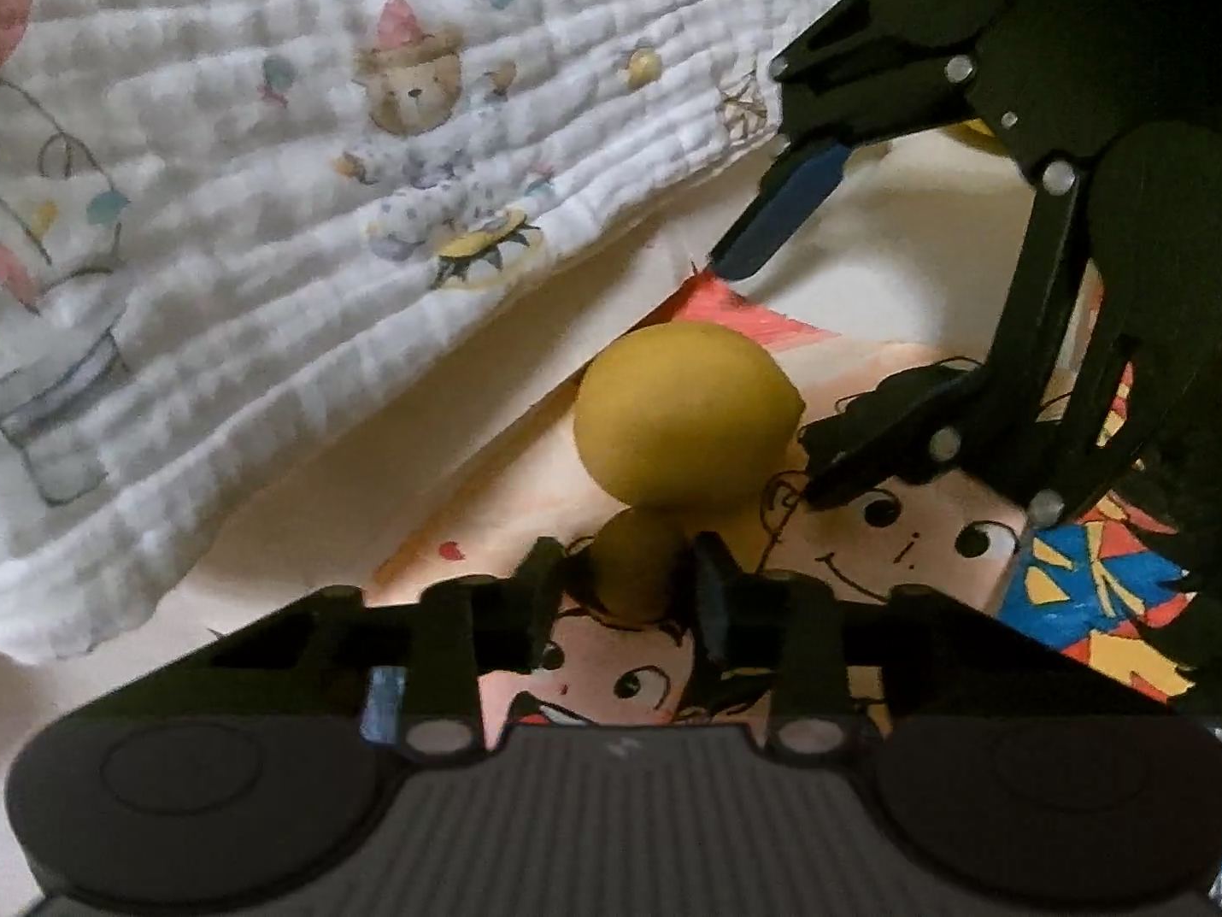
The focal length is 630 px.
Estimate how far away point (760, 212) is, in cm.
18.5
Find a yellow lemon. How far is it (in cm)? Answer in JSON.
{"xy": [689, 413], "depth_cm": 15.6}
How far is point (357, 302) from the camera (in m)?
0.12
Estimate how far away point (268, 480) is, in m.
0.10
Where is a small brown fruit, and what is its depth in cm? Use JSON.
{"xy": [633, 566], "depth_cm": 15.3}
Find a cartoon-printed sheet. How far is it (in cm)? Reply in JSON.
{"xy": [918, 540], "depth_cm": 15.2}
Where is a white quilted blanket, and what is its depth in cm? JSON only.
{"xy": [320, 105], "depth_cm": 10.9}
